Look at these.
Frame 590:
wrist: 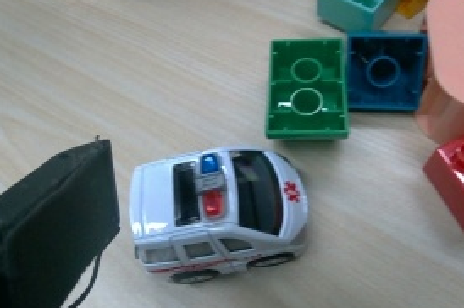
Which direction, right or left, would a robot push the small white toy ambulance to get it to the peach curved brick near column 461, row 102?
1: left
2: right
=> 2
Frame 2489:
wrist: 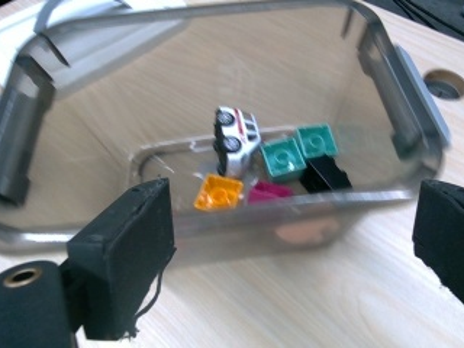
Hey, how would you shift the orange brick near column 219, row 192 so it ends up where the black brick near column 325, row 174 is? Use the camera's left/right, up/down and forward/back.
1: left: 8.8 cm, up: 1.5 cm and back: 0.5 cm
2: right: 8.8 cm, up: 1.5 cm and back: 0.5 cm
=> 2
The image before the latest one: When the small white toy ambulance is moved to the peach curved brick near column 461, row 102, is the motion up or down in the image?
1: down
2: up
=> 2
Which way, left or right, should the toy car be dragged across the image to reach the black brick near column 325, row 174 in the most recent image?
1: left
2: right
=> 2
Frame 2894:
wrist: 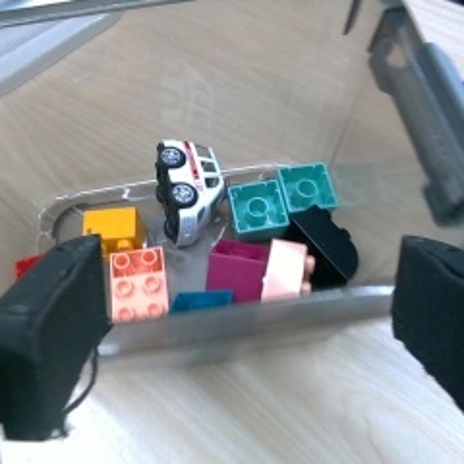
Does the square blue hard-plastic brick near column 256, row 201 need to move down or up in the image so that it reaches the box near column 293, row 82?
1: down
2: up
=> 2
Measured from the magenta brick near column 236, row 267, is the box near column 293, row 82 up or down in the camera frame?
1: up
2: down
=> 1
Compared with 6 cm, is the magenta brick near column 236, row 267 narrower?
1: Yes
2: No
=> 1
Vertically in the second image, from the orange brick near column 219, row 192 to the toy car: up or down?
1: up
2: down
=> 1
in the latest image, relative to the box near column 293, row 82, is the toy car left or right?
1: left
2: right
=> 1
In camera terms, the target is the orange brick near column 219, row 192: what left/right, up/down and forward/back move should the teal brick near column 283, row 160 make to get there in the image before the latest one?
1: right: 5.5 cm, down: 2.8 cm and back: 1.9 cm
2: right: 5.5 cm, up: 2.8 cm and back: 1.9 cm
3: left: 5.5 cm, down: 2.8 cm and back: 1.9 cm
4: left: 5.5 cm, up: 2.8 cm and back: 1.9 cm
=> 3
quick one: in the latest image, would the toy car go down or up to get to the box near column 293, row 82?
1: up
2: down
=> 1
